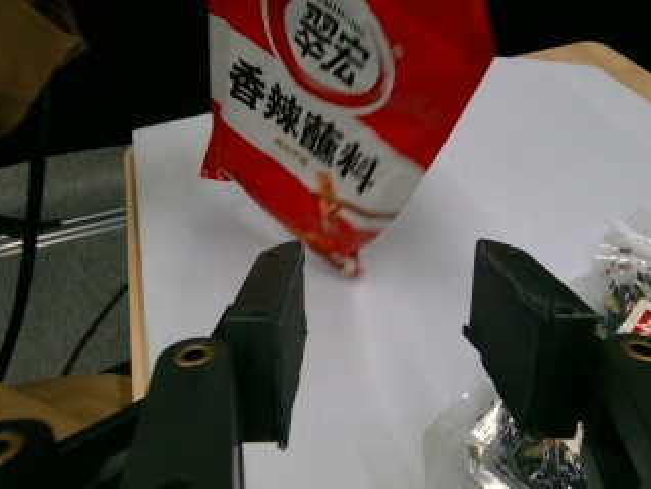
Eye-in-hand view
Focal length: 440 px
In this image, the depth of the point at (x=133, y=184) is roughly 40.7 cm.
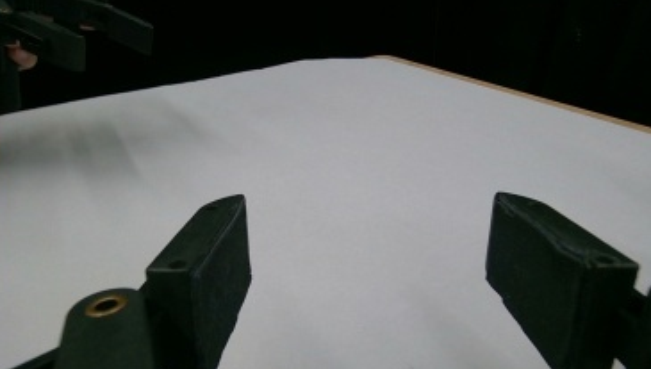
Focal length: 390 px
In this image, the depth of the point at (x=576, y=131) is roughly 36.6 cm.
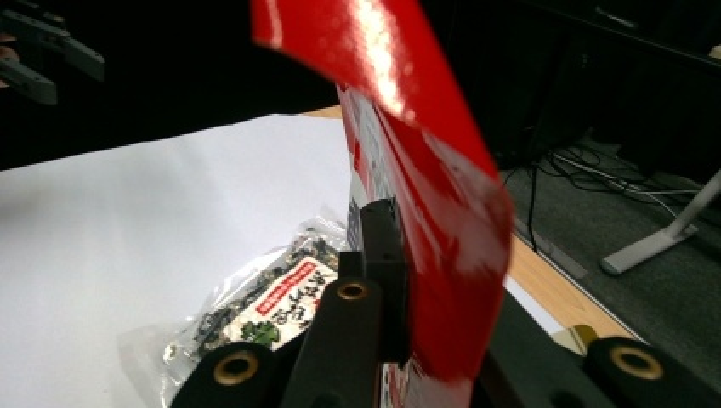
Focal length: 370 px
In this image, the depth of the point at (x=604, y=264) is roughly 131.2 cm.
